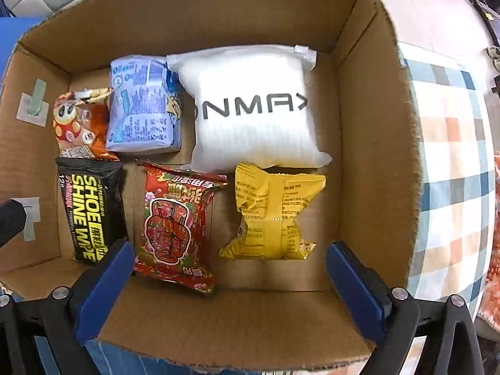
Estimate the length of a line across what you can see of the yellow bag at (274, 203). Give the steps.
Physical span ~ 7.3 cm
Opposite edges: (265, 259), (280, 173)
Apparent span = sqrt((280 - 265)**2 + (259 - 173)**2) = 87 px
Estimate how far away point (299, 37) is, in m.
0.195
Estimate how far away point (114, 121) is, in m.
0.195
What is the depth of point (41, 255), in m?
0.208
